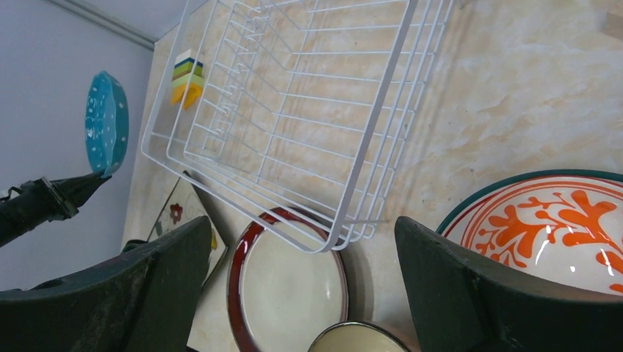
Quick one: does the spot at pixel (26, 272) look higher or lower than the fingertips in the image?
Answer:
Lower.
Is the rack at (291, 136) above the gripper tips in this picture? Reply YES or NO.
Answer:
YES.
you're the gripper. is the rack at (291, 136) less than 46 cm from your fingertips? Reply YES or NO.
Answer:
YES.
